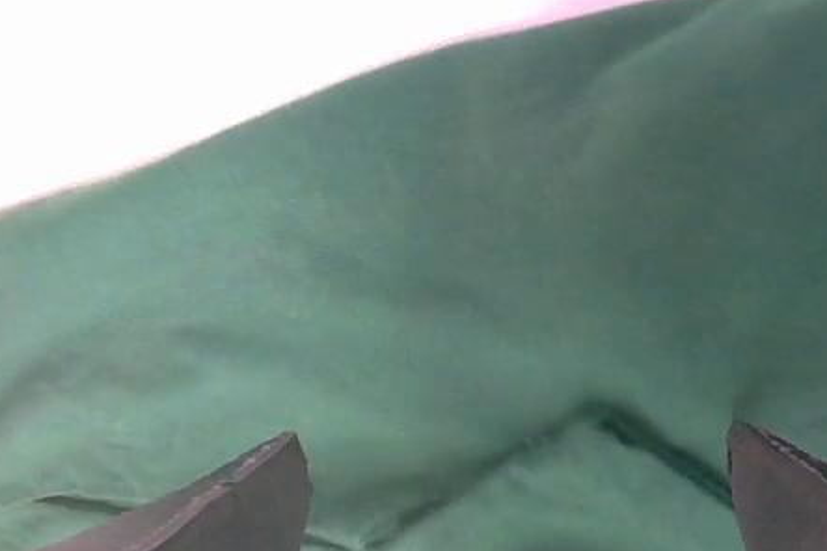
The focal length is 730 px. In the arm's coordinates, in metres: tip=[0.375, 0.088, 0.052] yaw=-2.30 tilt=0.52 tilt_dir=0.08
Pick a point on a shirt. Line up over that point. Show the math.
Shirt: at (580, 239)
Spot straight below the gripper: (568, 362)
Gap right in the picture ≈ 0.002 m
Gap up in the picture ≈ 0.032 m
Picture right, in the arm's axes = (cos(yaw), sin(yaw)) = (cos(-2.30), sin(-2.30)) = (-0.666, -0.746)
Picture up, in the arm's axes = (-sin(yaw), cos(yaw)) = (0.746, -0.666)
Move = gap right × picture right + gap up × picture up = 0.002 × (-0.666, -0.746) + 0.032 × (0.746, -0.666) = (0.023, -0.023) m
Target = tip + move = (0.375, 0.088) + (0.023, -0.023) = (0.398, 0.065) m
Length of the move = √(0.023² + (-0.023)²) = 0.033 m
Already lined up (within 0.02 m)? 0.033 ≥ 0.02, so no
